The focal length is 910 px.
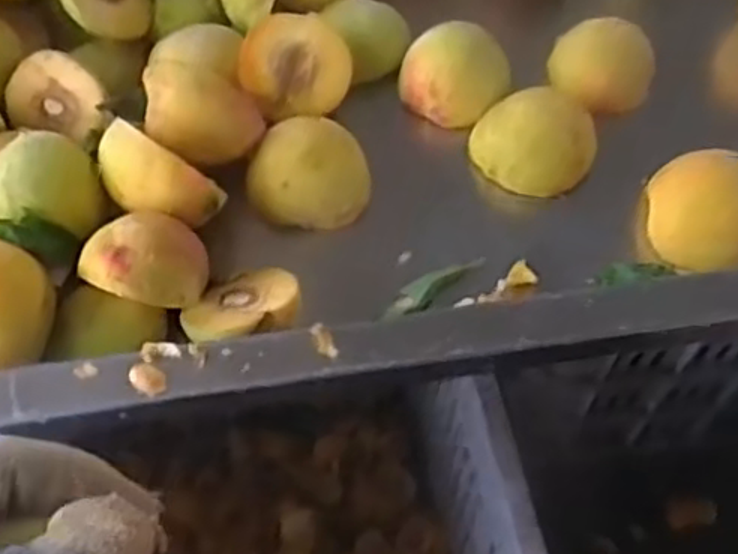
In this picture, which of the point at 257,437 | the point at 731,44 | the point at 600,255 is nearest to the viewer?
the point at 600,255

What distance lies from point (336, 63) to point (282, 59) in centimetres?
3.0

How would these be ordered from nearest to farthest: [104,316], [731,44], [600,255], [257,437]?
[104,316], [600,255], [731,44], [257,437]

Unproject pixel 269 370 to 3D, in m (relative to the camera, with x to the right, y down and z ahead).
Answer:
(-0.043, 0.041, 0.390)

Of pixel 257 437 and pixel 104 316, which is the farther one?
pixel 257 437

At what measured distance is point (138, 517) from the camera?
0.771 ft

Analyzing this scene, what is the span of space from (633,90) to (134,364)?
0.32 metres

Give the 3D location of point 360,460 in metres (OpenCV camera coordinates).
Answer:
(-0.008, 0.166, 0.802)

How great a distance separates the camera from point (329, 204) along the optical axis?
0.49m

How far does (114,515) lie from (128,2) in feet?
1.30

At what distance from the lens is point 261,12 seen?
21.17 inches

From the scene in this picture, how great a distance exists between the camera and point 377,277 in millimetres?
471

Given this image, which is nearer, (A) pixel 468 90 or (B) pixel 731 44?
(A) pixel 468 90

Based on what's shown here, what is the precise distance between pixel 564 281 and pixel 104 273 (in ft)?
0.74

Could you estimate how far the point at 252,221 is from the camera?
0.52 meters

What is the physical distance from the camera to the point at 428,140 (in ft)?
1.80

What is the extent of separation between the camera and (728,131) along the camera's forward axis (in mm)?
544

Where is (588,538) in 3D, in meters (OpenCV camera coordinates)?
(0.187, 0.223, 0.750)

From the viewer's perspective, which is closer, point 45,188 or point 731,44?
point 45,188

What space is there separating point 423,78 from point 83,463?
0.33 meters

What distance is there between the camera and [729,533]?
80.4 centimetres

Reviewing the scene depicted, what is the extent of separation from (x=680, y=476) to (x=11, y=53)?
0.66 meters

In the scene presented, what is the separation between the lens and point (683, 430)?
0.82 metres
